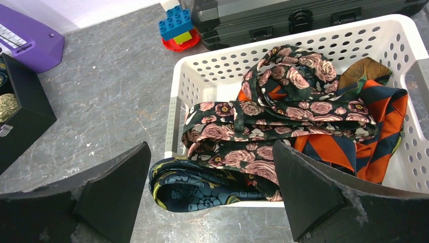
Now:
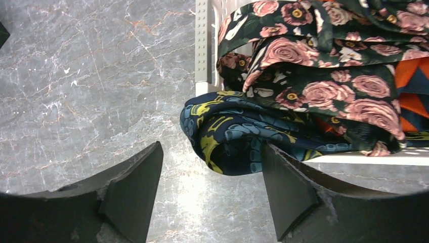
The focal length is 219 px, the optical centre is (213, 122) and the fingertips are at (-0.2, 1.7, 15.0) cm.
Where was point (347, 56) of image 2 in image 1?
[255, 134]
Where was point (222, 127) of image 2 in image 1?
[166, 176]
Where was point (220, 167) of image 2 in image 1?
[165, 204]
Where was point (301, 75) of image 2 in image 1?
[228, 146]
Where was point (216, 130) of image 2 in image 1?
[162, 178]
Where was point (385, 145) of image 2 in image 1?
[279, 192]
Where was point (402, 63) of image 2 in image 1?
[297, 138]
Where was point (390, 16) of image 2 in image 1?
[279, 110]
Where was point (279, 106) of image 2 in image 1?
[208, 165]
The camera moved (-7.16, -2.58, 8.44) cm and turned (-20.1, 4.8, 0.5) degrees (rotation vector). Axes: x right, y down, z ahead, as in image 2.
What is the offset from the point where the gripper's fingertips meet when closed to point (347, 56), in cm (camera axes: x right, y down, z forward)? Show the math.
Match in image 1: (255, 134)
Lens distortion: small
With the camera's turn undone = (255, 134) rotated by (20.1, -4.8, -0.5) degrees = (237, 55)
Parallax in x = 237 - 347 = -110 px
Pixels from centre = 237 - 213 = 24 px
Depth = (focal length * move right - pixels from centre * move ahead) / parallax = (219 * (-7.16) - 24 * 8.44) / (-110) = (-1568.04 - 202.56) / (-110) = -1770.6 / (-110) = 16.1 cm
Right of the camera: about 10.0 cm
Down from the camera: about -4.9 cm
From the fingertips = (right, down, depth) - fingertips = (10.0, -4.9, 16.1) - (-0.2, 1.7, 15.0) = (10.2, -6.6, 1.1) cm
Between the fingers? no
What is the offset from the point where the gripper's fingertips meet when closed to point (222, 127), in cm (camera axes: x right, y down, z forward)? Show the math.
Match in image 1: (166, 176)
Lens distortion: small
With the camera's turn undone = (166, 176) rotated by (20.1, -4.8, -0.5) degrees = (148, 99)
Parallax in x = 148 - 222 = -74 px
Pixels from centre = 148 - 213 = -65 px
Depth = (focal length * move right - pixels from centre * move ahead) / parallax = (219 * (-7.16) - (-65) * 8.44) / (-74) = (-1568.04 - (-548.6)) / (-74) = -1019.44 / (-74) = 13.8 cm
Right of the camera = (x - centre x) * depth / focal length = (222 - 213) * 13.8 / 219 = 0.6 cm
Down from the camera = (y - centre y) * depth / focal length = (127 - 122) * 13.8 / 219 = 0.3 cm
From the fingertips = (right, down, depth) - fingertips = (0.6, 0.3, 13.8) - (-0.2, 1.7, 15.0) = (0.8, -1.4, -1.2) cm
Between the fingers? maybe
